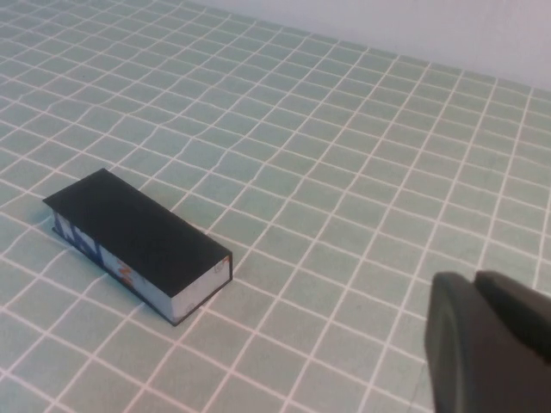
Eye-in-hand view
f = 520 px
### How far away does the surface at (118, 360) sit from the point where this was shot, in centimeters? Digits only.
39.4

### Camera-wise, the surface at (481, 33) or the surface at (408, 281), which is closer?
surface at (408, 281)

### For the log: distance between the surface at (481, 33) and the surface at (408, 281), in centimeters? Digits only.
44.9

